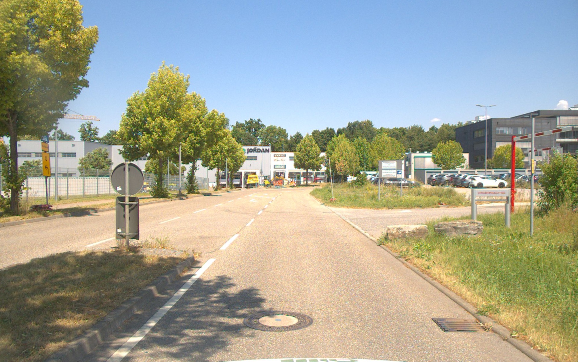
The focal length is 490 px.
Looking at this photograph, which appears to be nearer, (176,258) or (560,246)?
(176,258)

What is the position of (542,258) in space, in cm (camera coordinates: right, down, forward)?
(386, 119, 754)

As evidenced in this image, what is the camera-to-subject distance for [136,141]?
33.4m

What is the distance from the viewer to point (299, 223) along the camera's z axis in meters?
18.2

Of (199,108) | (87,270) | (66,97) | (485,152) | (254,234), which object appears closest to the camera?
(87,270)

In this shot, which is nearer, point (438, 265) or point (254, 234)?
point (438, 265)

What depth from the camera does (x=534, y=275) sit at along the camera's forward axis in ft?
22.4

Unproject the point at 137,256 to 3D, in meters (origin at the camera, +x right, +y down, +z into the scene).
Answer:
(-2.66, 1.28, 8.30)

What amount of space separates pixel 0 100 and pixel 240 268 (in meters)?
11.2

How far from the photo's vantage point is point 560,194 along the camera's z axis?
15.5 meters

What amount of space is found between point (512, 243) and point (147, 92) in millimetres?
27655

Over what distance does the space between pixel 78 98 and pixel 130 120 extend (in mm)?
15822

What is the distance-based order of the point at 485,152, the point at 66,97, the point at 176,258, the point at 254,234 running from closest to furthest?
the point at 176,258
the point at 254,234
the point at 66,97
the point at 485,152

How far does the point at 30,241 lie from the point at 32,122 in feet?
22.2

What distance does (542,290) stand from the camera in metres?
5.96

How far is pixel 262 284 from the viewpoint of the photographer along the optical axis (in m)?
7.23

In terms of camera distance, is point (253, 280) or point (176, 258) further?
point (176, 258)

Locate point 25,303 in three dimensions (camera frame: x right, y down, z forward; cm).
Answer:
(-287, 128, 520)

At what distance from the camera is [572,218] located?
42.7 ft

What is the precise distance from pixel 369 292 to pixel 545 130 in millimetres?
11228

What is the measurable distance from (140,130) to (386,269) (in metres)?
27.5

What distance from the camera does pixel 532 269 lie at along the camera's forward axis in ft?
23.1

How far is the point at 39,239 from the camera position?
1191 cm
